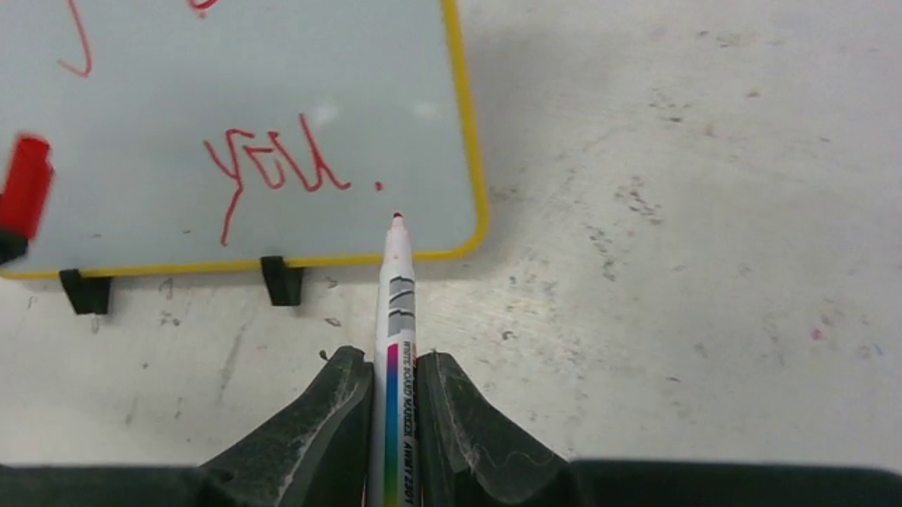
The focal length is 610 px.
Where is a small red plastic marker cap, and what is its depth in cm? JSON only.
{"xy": [31, 173], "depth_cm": 20.6}
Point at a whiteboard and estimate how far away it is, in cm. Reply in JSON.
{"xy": [233, 80], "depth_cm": 28.6}
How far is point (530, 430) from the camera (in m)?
0.320
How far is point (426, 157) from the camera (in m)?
0.291
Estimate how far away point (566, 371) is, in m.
0.321
